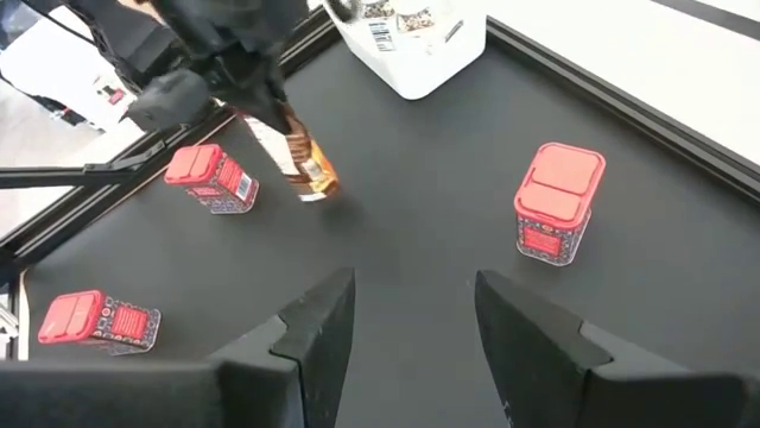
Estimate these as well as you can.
Measure the gap from the fingertips to the pink-lidded spice box @ <93, 320>. Round it. Reply in plain English.
Answer: About 0.40m.
Measure the gap from the fingertips to the pink-lidded paprika tin @ <565, 171>. Round it. Reply in plain English.
Answer: About 0.21m.
